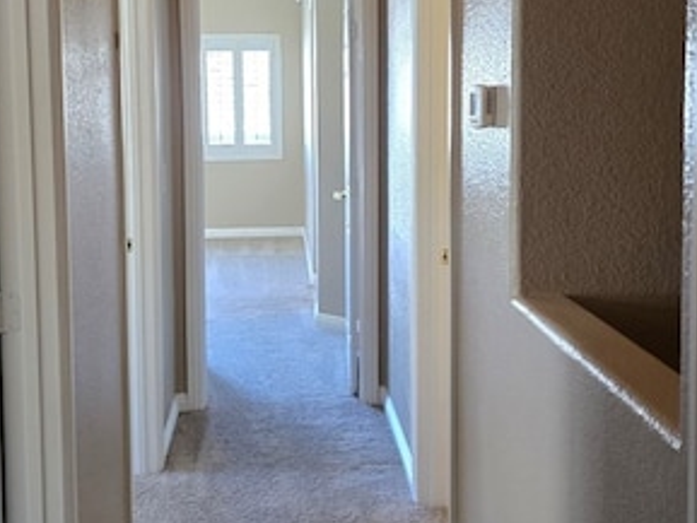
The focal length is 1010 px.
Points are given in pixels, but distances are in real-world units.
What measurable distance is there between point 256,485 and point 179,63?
1778mm

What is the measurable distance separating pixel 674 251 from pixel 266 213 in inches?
327

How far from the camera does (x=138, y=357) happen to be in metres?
3.86

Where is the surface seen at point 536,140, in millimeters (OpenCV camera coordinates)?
(375, -242, 2017)

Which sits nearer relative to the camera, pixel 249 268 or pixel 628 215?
pixel 628 215

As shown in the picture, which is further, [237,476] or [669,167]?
[237,476]

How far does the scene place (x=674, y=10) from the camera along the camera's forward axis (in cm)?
199

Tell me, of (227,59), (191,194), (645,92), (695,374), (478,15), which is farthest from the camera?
(227,59)

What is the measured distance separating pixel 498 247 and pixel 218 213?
26.6 feet

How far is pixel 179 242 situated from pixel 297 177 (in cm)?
577

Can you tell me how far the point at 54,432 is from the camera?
2.19 m

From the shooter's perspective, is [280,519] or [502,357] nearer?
[502,357]

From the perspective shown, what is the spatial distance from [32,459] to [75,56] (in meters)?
0.91

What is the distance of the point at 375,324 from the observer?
183 inches

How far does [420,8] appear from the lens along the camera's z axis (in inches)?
133

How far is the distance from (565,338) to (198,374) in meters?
3.13

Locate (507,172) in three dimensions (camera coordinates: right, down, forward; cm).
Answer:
(33, -19, 213)

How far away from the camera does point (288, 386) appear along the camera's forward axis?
5.05 meters

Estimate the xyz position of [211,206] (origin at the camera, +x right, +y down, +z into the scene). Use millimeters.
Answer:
(-1392, -568, 10208)

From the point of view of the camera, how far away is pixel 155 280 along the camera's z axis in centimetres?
403

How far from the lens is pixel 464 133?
2.63 meters

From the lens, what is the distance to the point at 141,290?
3.97m

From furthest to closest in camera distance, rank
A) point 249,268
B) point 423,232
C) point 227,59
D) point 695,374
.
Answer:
1. point 227,59
2. point 249,268
3. point 423,232
4. point 695,374
